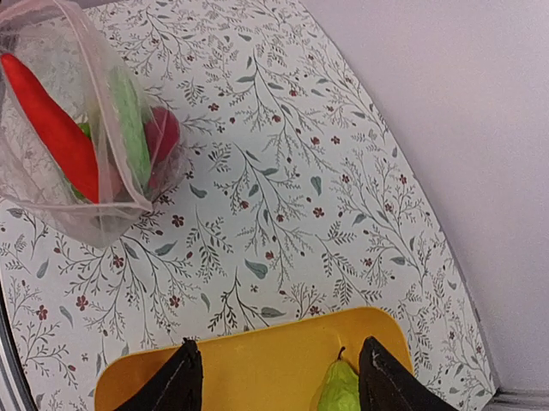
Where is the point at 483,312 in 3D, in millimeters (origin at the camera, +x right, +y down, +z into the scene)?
(405, 214, 443)

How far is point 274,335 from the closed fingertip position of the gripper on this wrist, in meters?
0.274

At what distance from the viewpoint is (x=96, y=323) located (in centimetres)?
29.1

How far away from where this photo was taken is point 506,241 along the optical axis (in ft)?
1.238

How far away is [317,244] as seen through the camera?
1.340 ft

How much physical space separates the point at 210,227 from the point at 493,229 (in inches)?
17.85

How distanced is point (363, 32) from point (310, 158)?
1.041 feet

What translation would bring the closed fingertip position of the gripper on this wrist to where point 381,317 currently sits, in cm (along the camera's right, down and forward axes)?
(11.1, 6.9, 18.8)

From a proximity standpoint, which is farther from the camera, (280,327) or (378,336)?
(280,327)

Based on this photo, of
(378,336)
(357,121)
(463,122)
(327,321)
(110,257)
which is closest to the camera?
(378,336)

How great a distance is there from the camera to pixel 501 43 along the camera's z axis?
290mm

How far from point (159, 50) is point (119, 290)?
0.423 metres

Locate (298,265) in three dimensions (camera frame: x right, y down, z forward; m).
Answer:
(0.031, 0.083, 0.390)

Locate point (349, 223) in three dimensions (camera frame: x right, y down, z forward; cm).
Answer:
(11.2, 3.1, 43.5)

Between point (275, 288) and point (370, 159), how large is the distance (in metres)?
0.280

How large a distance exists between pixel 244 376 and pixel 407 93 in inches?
20.95

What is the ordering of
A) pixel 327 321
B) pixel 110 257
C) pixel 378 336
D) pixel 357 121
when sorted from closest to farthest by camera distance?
pixel 378 336
pixel 110 257
pixel 327 321
pixel 357 121

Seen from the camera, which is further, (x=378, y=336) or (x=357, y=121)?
(x=357, y=121)

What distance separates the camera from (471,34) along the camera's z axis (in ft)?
1.073

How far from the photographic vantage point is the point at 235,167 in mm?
419

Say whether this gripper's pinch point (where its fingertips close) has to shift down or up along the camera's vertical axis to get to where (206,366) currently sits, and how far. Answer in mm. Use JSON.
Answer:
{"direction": "down", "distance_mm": 144}

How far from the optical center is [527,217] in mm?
334

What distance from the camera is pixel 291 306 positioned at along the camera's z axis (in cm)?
36.6

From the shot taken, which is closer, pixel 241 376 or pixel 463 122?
pixel 241 376

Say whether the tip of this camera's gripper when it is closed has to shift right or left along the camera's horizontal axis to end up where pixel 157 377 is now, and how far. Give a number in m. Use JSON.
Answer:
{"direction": "left", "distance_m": 0.035}

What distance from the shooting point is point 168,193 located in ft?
1.239

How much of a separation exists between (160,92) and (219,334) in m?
0.377
